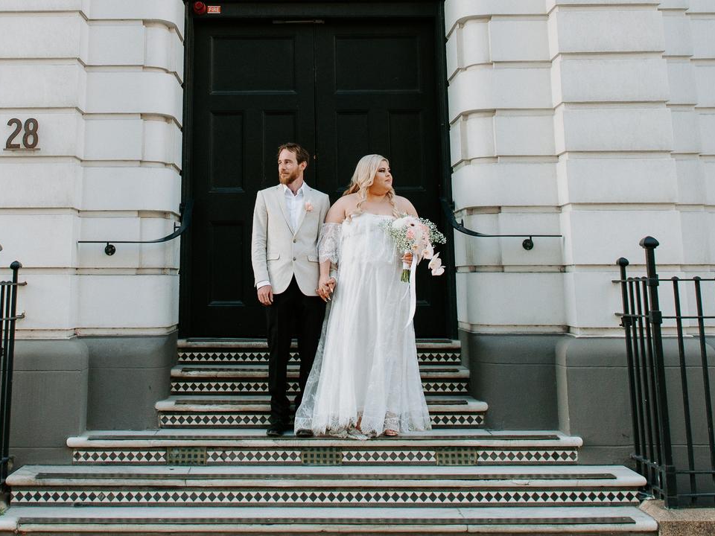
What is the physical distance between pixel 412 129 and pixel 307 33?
149 centimetres

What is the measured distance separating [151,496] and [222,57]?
4.22m

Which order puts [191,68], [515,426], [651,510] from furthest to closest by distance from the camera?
[191,68] > [515,426] > [651,510]

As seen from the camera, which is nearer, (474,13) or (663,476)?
(663,476)

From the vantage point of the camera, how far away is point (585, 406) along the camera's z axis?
14.6 feet

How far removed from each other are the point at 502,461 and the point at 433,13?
14.3ft

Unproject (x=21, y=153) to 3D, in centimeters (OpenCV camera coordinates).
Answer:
(-282, -96, 454)

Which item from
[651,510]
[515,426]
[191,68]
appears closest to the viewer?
[651,510]

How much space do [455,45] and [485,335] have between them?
2.75m

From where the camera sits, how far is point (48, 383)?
4.30 meters

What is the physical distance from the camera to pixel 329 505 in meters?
3.83

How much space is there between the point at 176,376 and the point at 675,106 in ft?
17.0

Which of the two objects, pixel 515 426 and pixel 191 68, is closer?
pixel 515 426

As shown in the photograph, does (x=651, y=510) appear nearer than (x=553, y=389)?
Yes

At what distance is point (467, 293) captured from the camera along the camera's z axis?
16.5 feet

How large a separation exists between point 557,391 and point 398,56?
364 cm

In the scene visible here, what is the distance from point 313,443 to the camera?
4.19 metres

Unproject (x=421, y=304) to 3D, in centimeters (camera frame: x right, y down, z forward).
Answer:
(65, 36, 559)

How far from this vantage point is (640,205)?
15.5 ft

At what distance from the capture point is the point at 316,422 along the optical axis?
4257 millimetres

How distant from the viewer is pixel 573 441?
14.3ft

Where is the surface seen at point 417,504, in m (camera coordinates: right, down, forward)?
(0.41, 1.63, 3.83)

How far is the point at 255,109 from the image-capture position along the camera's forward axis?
5.64 m
